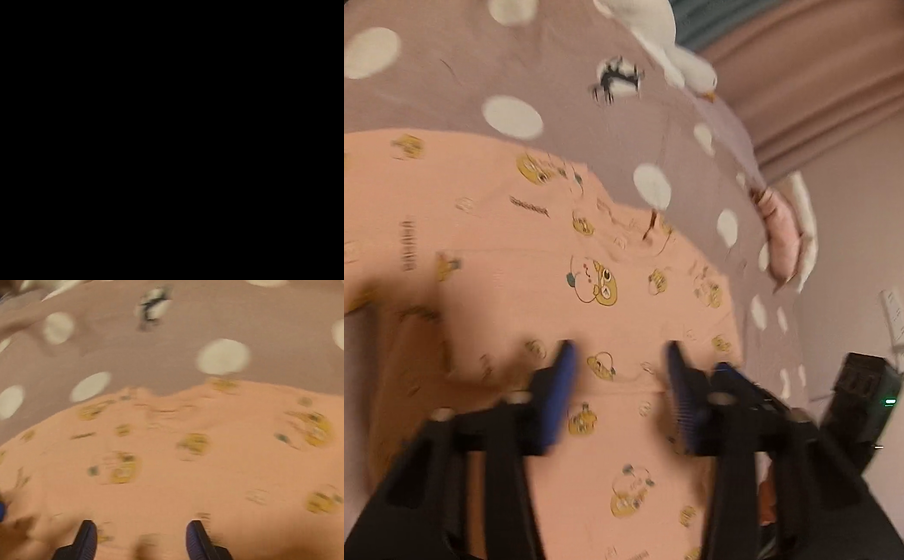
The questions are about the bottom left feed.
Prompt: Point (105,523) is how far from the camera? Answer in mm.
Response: 173

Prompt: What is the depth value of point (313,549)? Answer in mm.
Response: 118

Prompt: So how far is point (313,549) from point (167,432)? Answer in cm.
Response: 15.9

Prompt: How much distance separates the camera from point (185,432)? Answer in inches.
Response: 8.5

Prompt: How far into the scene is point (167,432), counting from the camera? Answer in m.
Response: 0.227

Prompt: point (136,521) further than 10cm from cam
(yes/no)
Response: Yes.

